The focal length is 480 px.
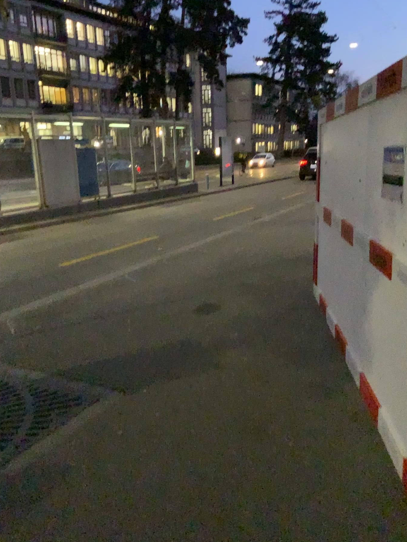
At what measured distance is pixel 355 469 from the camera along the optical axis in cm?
259

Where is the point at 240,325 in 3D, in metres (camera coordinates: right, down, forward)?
(0.37, 0.54, 4.82)

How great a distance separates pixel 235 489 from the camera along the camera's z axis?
2.49 m

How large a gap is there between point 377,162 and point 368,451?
1.65 meters

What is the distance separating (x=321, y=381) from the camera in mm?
3584

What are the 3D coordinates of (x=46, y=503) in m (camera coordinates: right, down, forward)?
(-0.79, 1.17, 2.45)

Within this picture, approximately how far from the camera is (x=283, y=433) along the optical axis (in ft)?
9.69

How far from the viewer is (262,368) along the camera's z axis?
3858 millimetres

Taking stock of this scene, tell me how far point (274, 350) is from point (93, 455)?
6.25 feet

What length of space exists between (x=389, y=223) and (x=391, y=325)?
22.1 inches

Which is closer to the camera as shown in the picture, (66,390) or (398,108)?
(398,108)

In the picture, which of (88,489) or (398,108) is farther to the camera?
(88,489)

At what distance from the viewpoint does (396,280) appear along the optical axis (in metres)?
2.55

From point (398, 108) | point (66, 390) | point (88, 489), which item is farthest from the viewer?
point (66, 390)

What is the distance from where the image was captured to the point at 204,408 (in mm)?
3292

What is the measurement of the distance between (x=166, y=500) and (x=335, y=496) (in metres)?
0.84

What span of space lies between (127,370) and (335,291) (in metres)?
1.93

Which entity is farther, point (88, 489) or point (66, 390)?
point (66, 390)

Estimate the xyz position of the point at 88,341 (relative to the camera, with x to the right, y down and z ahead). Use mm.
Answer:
(-1080, 661, 4553)

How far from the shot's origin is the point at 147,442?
116 inches

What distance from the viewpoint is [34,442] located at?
9.83 feet

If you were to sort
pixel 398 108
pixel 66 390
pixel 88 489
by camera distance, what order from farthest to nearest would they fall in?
pixel 66 390
pixel 88 489
pixel 398 108

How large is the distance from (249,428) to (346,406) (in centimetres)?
70
